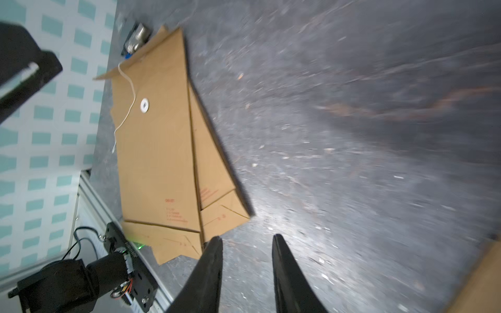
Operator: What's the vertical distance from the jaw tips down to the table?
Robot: around 12.1 cm
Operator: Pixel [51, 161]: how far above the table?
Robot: around 6.1 cm
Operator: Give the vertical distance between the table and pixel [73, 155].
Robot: around 2.1 cm
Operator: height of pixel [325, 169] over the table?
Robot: around 0.0 cm
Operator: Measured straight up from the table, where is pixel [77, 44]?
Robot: around 3.9 cm
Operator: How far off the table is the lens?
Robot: around 20.2 cm
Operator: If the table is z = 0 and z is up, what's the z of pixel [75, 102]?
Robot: around 3.0 cm
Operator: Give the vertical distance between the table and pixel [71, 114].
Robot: around 3.4 cm
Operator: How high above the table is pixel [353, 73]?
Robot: around 0.0 cm
